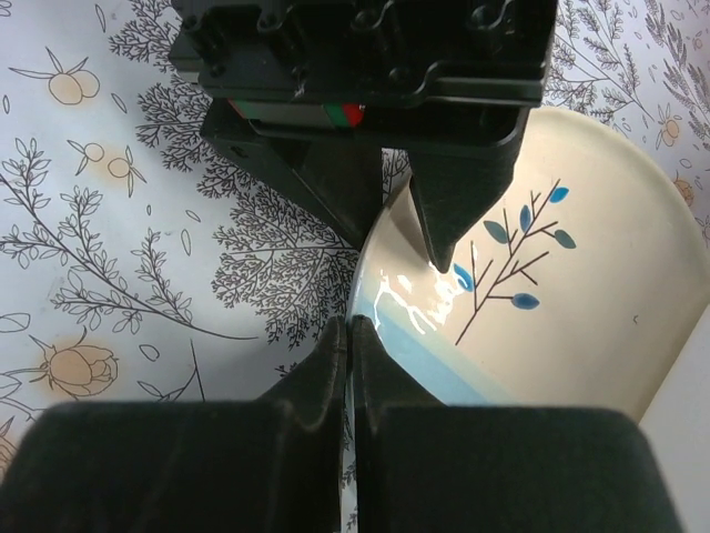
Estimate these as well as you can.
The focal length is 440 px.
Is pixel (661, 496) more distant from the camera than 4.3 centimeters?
no

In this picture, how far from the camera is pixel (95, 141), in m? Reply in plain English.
Pixel (95, 141) sits 0.145 meters from the camera.

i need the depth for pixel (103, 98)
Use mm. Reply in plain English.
The camera sees pixel (103, 98) at a depth of 147 millimeters.

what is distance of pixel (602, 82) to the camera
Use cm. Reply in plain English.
Pixel (602, 82) appears at a camera distance of 23.4 centimeters.

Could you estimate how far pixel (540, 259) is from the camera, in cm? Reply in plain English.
Along the camera's viewing axis, pixel (540, 259) is 19.0 centimeters out.

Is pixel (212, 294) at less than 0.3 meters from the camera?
yes

